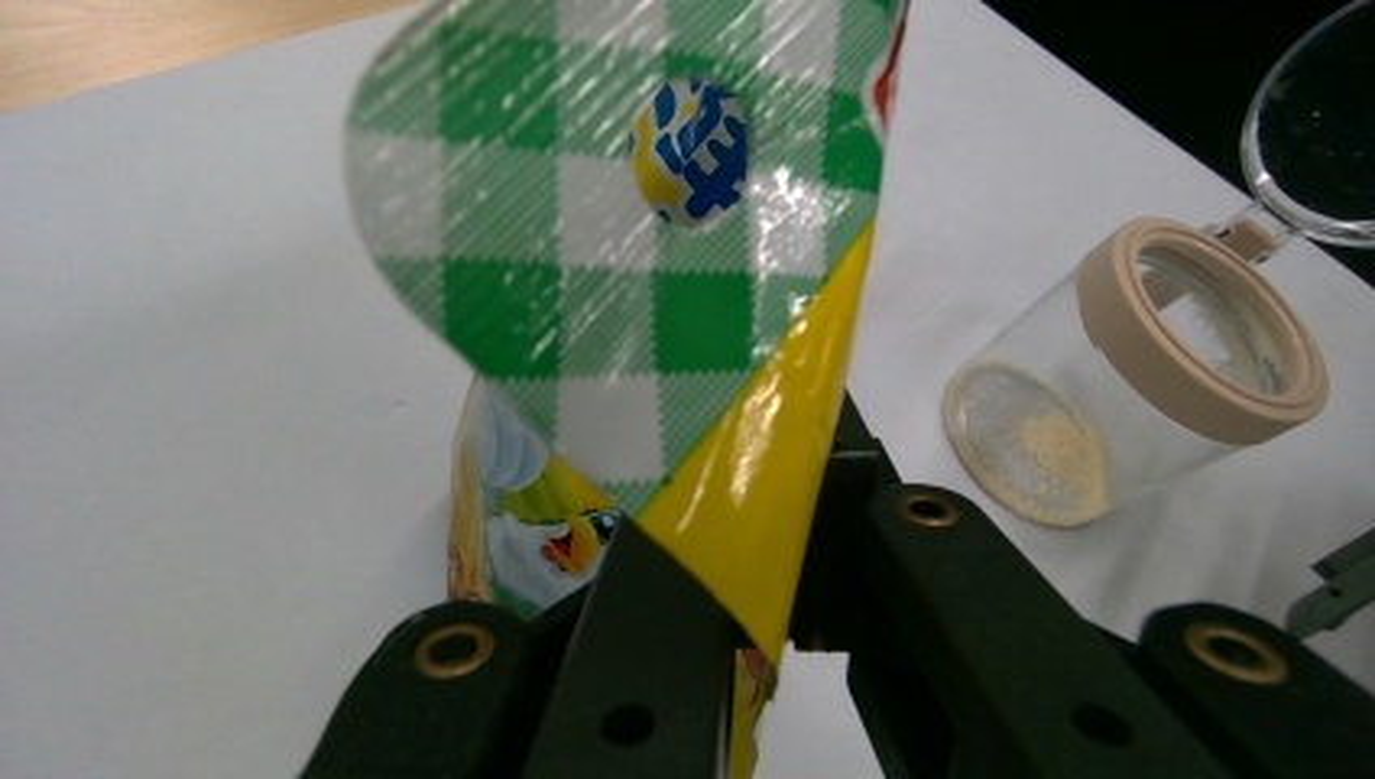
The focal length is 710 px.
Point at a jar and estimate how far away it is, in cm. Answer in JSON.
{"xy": [1152, 371], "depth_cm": 20.7}
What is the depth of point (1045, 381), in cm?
24.4
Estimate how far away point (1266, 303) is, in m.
0.237
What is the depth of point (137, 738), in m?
0.159
